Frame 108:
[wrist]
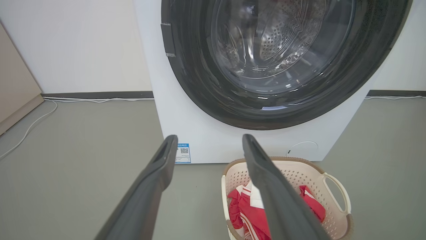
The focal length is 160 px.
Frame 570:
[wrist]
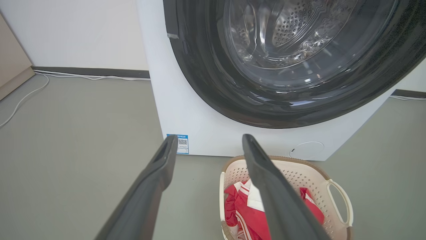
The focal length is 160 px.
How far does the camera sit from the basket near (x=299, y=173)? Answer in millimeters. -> 492 mm
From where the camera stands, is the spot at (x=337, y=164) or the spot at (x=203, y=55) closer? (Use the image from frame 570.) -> the spot at (x=203, y=55)
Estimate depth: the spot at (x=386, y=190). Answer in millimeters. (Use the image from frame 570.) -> 633 mm
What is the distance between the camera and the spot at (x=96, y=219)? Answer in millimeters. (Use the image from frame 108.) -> 499 mm
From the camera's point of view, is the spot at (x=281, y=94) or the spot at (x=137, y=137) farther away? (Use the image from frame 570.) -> the spot at (x=137, y=137)
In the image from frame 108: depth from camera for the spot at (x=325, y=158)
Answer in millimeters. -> 733 mm
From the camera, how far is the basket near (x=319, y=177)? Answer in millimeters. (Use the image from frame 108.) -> 472 mm
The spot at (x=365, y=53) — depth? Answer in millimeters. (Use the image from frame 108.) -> 364 mm
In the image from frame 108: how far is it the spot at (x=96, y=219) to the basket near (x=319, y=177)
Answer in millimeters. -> 703 mm
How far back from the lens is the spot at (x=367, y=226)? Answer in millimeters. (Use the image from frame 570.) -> 523 mm
